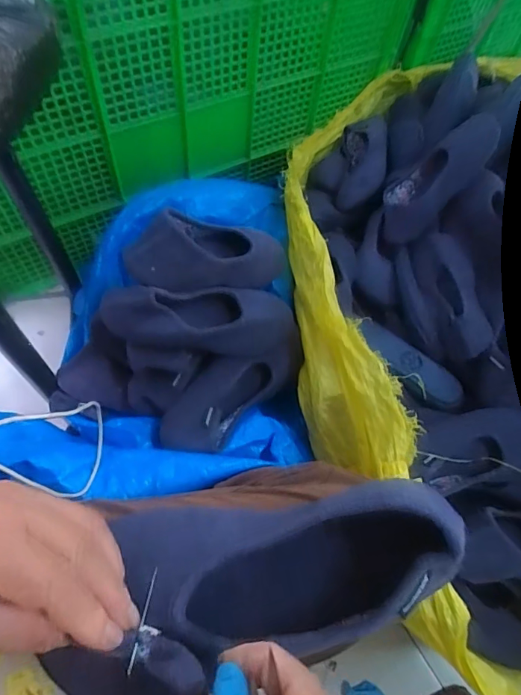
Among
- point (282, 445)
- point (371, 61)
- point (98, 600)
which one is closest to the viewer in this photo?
point (98, 600)

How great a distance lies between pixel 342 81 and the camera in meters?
0.93

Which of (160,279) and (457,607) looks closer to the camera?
(457,607)

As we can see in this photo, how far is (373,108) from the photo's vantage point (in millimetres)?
1021

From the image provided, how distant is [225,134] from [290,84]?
0.537 ft

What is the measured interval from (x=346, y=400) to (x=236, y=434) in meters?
0.15

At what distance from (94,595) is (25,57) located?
436mm

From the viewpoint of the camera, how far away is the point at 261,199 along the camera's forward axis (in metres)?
0.81

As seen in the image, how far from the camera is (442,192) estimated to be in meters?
0.79

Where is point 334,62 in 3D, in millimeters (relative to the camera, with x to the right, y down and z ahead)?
(145, -562, 885)

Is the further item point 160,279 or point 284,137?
point 284,137

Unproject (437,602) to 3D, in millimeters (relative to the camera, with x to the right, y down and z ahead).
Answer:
(167, 240, 423)

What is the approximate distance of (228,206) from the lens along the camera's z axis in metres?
0.77

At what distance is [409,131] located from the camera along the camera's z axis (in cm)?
94.7

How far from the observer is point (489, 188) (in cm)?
77.5

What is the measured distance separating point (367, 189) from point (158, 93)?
42.3cm

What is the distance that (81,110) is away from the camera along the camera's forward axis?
695 mm

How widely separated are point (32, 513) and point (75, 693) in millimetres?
107

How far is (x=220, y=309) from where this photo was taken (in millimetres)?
572

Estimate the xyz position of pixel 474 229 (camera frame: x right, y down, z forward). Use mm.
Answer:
(373, -205, 781)

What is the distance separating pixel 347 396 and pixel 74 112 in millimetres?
597

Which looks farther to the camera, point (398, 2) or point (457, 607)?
point (398, 2)

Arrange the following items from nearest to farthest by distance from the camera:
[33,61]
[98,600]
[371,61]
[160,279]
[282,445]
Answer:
[98,600] → [33,61] → [160,279] → [282,445] → [371,61]
